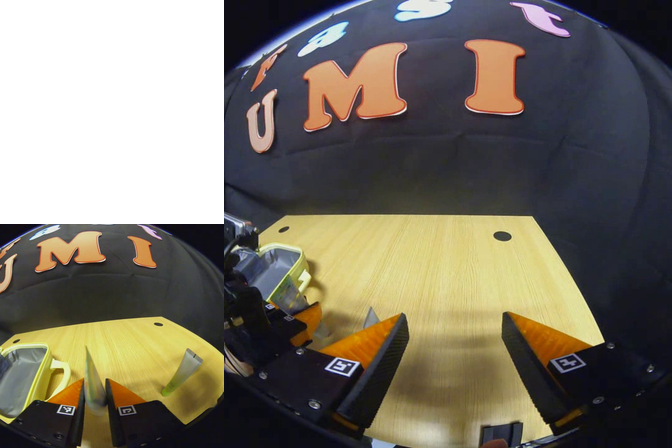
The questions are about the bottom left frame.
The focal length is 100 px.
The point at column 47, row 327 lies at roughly 516 mm from the camera.
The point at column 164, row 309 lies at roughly 636 mm from the camera.
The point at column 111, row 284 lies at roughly 471 mm from the camera.
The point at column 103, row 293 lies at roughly 488 mm from the camera.
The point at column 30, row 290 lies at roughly 350 mm from the camera.
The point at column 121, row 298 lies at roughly 529 mm from the camera.
